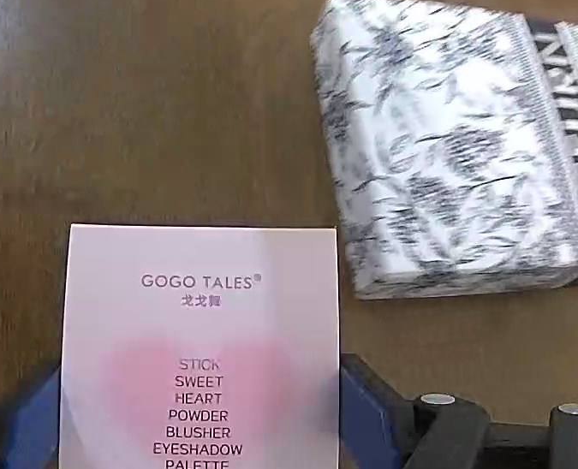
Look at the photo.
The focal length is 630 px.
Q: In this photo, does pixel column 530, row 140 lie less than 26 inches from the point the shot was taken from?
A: Yes
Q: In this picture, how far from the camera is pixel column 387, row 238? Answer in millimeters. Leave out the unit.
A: 292
